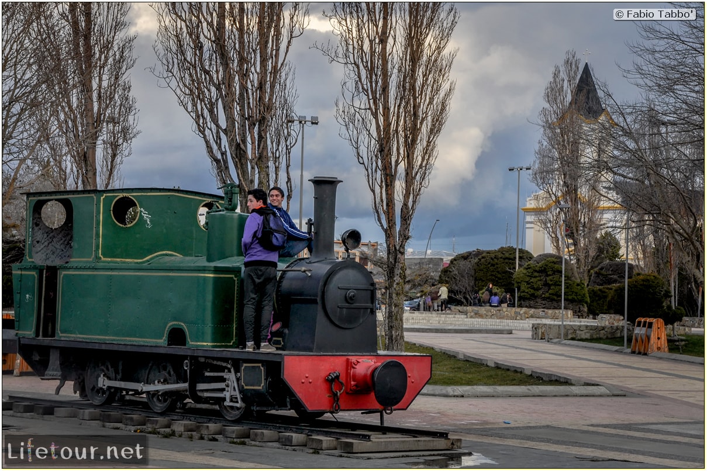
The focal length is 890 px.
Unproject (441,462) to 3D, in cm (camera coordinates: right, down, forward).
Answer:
(79, 202, 794)

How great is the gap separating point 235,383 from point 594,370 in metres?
12.7

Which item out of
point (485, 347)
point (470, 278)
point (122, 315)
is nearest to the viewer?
point (122, 315)

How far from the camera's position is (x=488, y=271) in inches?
2057

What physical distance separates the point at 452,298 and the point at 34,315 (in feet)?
144

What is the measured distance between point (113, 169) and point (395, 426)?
1582 cm

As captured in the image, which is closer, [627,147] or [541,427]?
[541,427]

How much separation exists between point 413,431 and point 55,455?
350 centimetres

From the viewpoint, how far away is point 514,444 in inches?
377

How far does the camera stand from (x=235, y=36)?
57.1ft

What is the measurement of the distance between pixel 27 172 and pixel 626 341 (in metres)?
18.5

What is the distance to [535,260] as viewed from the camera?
48.6m

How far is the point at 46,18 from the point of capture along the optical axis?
16.9 m

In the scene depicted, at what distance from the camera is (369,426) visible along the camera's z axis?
9609mm

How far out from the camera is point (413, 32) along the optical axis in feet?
58.1

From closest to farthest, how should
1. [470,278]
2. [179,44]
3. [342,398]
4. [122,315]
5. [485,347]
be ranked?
[342,398]
[122,315]
[179,44]
[485,347]
[470,278]

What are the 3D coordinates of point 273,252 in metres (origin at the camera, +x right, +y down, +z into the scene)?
(-0.86, 0.18, 9.60)

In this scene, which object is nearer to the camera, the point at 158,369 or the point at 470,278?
the point at 158,369

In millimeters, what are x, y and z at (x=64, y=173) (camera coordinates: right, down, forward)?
(-7567, -1628, 23297)

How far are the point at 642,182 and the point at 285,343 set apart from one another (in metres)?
14.6

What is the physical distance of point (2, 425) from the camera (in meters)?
9.93

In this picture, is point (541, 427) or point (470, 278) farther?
point (470, 278)

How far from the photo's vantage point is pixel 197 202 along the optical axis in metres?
11.5
